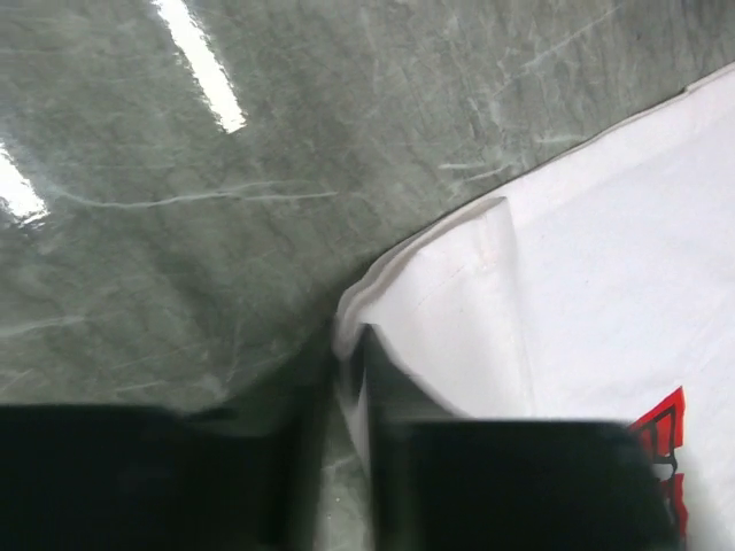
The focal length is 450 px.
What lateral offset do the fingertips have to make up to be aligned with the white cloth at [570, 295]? Right: 119 millimeters
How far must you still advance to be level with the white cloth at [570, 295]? 73 millimeters
